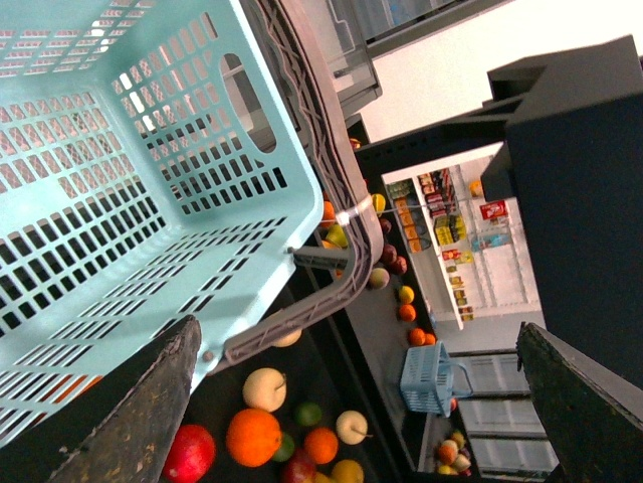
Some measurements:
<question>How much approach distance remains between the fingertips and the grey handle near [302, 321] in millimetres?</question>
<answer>120 mm</answer>
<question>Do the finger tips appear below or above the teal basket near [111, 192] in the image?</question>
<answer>below</answer>
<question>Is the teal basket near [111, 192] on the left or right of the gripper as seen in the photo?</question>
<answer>left</answer>
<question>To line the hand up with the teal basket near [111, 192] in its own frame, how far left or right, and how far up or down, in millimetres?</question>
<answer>left 239 mm and down 99 mm</answer>
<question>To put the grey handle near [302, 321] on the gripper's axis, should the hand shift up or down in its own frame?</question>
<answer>down</answer>
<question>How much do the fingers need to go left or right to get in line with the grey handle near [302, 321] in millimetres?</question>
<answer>left 20 mm</answer>
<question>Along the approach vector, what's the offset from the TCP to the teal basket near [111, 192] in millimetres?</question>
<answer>332 mm</answer>
